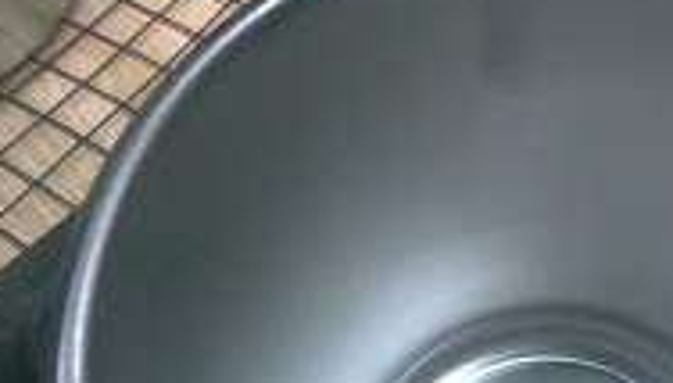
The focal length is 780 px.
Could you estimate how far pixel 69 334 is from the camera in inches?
2.57

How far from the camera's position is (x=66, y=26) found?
0.727ft

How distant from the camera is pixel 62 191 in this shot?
7.85 inches

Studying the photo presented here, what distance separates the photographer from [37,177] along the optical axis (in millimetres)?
202

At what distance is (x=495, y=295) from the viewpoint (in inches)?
4.57

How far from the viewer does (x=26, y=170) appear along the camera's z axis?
0.204m

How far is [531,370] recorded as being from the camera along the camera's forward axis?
0.401 feet

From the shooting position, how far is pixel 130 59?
0.699 ft
